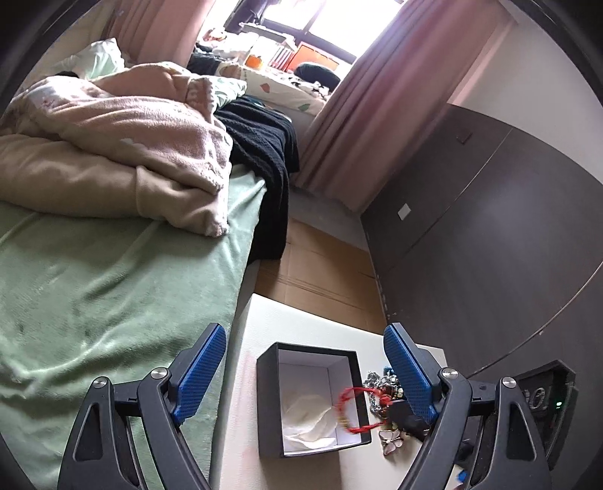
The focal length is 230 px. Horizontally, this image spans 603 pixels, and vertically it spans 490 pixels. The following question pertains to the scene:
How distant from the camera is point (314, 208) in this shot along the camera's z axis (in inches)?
60.49

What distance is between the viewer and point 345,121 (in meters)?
1.224

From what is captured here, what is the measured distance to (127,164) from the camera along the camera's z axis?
0.804 ft

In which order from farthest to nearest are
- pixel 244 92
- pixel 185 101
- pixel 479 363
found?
1. pixel 244 92
2. pixel 479 363
3. pixel 185 101

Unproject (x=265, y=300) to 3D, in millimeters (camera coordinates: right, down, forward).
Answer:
(-52, 53, 314)

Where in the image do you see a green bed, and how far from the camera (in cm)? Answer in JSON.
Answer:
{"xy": [106, 287], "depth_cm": 19.6}

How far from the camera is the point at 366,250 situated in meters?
1.499

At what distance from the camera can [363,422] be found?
19.9 centimetres

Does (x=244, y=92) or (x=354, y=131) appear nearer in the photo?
(x=244, y=92)

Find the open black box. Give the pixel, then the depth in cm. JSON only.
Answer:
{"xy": [315, 400], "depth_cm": 24.6}

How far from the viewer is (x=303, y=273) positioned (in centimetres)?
106.6

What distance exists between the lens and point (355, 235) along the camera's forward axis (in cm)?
155.6

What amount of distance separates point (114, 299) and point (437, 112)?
1.747 meters

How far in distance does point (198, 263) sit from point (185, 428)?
21.4 cm

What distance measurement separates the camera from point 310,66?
1213 mm

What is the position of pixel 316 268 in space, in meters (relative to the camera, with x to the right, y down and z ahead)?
(0.061, 0.032, 1.129)

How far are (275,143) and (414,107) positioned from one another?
3.398 ft

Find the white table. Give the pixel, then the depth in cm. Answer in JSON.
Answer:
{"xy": [260, 328], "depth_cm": 28.2}

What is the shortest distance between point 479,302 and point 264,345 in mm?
804

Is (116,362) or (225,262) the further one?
(225,262)
